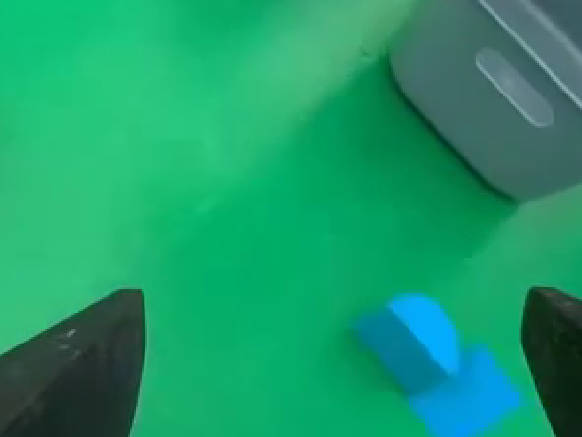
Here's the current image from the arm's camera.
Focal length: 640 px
[request] Distance of the spot at (x=356, y=32) relative to the spot at (x=523, y=290) in cm?
[reply] 17 cm
[request] Tell me how far into the scene the spot at (x=356, y=32) sits, measured from the camera. [cm]
[reply] 37 cm
[request] Next: the spot at (x=113, y=186) or the spot at (x=91, y=365), which is closer to the camera?
[reply] the spot at (x=91, y=365)
[request] From the camera's viewpoint, is the spot at (x=494, y=349) closer in than the spot at (x=93, y=103)?
[reply] no
